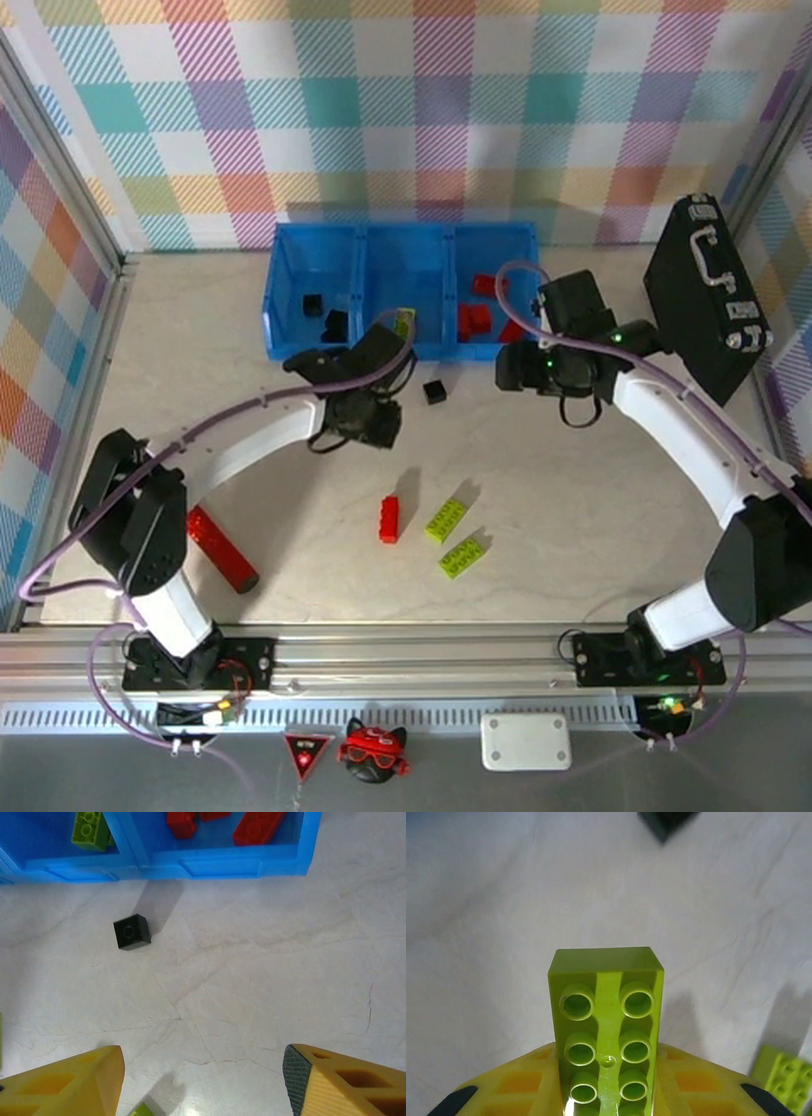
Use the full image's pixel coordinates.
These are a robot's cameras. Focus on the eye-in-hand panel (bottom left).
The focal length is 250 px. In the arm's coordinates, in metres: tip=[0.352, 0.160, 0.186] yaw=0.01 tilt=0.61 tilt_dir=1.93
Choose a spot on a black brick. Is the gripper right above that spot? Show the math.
Black brick: pixel (132, 932)
Where the gripper would land: (241, 1015)
Gap right in the image ≈ -0.111 m
Gap up in the image ≈ 0.089 m
Image right, in the arm's axes = (cos(yaw), sin(yaw)) = (cos(0.01), sin(0.01)) = (1.000, 0.010)
Image up, in the arm's axes = (-sin(yaw), cos(yaw)) = (-0.010, 1.000)
Move = gap right × image right + gap up × image up = -0.111 × (1.000, 0.010) + 0.089 × (-0.010, 1.000) = (-0.112, 0.088) m
Goal = tip + move = (0.352, 0.160) + (-0.112, 0.088) = (0.240, 0.248) m
Length of the move = √((-0.112)² + 0.088²) = 0.142 m
Lined up (within 0.02 m)? 0.142 ≥ 0.02, so no
